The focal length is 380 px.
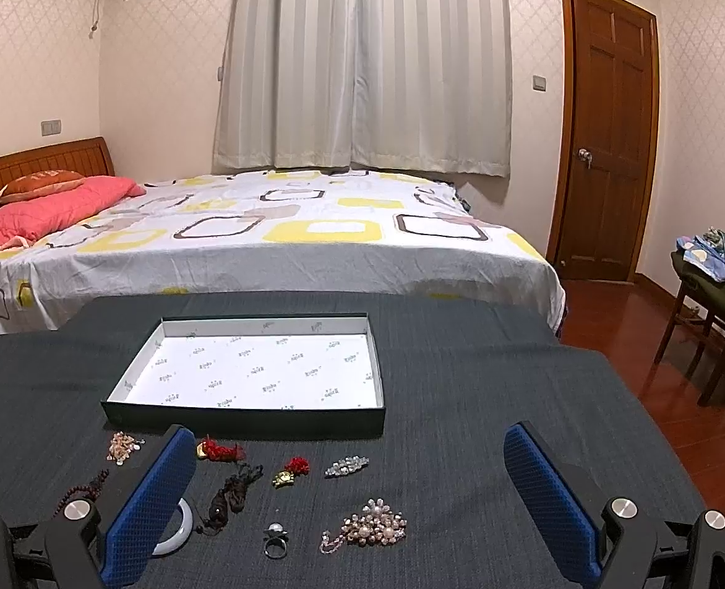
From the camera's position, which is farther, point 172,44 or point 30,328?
point 172,44

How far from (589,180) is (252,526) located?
2496 millimetres

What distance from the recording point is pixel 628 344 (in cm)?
157.2

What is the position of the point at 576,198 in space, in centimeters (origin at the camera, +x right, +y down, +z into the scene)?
(134.5, -62.3, 207.2)

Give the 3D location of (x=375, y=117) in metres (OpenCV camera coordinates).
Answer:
(0.073, -0.952, 1.887)

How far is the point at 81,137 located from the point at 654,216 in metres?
3.845

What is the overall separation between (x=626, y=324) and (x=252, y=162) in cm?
232.2

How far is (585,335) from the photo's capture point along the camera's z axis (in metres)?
1.656

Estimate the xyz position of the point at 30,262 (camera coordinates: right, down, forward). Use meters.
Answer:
(-0.940, -0.115, 0.769)

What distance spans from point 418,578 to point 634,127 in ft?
8.981

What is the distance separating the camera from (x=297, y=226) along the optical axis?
0.890 meters

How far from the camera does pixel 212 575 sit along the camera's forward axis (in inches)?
8.67

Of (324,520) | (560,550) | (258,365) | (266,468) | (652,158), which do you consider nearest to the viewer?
(560,550)

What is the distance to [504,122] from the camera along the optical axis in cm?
188.9

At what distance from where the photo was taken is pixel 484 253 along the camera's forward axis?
0.747m

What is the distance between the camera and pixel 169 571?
0.706ft

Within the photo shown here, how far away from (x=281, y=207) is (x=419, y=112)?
1158 millimetres

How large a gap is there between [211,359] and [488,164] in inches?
76.32

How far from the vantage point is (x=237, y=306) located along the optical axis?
684mm

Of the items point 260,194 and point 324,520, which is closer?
point 324,520

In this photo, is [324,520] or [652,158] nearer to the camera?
[324,520]

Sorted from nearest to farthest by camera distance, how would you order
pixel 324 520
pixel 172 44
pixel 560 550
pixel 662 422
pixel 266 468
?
pixel 560 550 < pixel 324 520 < pixel 266 468 < pixel 662 422 < pixel 172 44

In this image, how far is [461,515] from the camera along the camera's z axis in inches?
11.22
